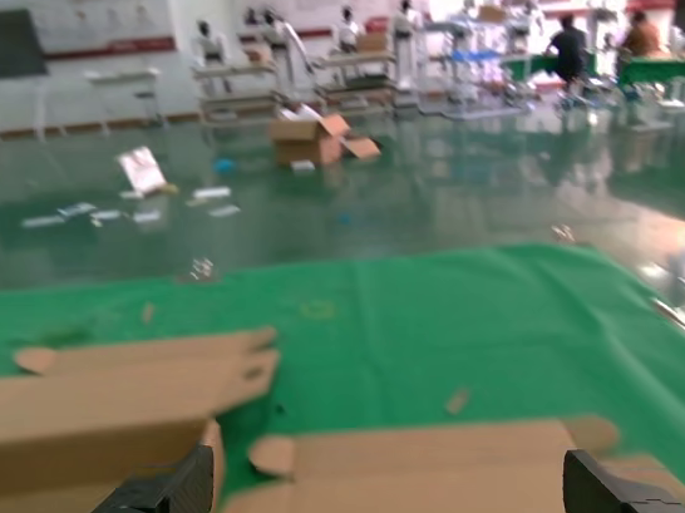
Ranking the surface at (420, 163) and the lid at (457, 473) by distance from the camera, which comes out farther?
The surface at (420, 163).
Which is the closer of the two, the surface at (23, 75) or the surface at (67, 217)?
The surface at (67, 217).
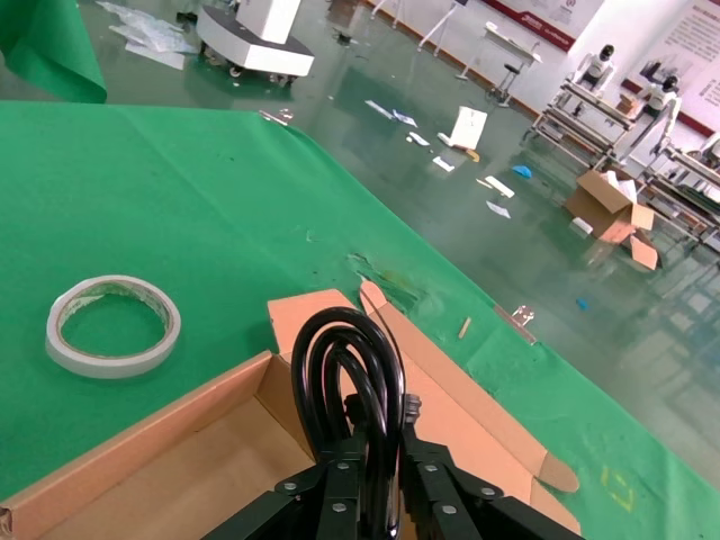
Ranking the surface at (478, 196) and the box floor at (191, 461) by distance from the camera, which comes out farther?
The surface at (478, 196).
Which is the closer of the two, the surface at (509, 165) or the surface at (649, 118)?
The surface at (509, 165).
